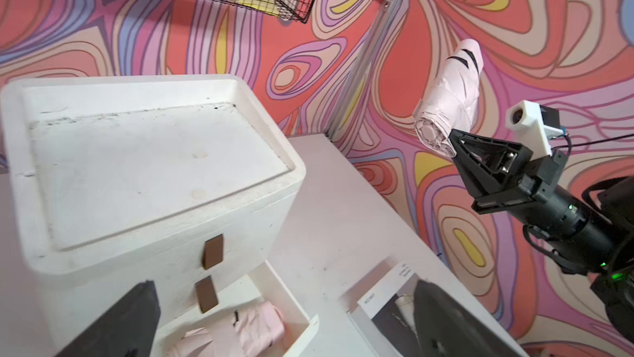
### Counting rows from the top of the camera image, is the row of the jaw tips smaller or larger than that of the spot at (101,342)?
smaller

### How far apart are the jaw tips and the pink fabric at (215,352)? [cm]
33.1 centimetres

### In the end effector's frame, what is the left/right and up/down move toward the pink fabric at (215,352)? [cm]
left 8.7 centimetres / down 28.9 centimetres

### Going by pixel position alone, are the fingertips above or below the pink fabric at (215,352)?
above

